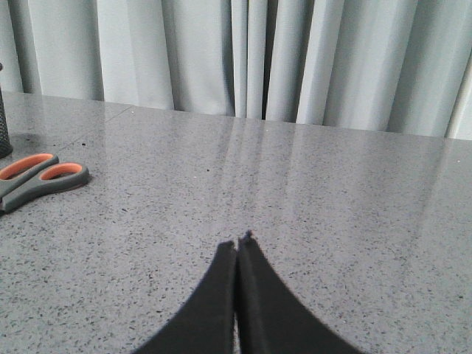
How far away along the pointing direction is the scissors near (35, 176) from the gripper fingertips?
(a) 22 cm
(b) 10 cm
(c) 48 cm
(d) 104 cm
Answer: a
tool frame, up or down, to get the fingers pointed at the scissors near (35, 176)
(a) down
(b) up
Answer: a
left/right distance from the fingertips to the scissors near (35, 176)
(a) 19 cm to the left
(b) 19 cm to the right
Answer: a
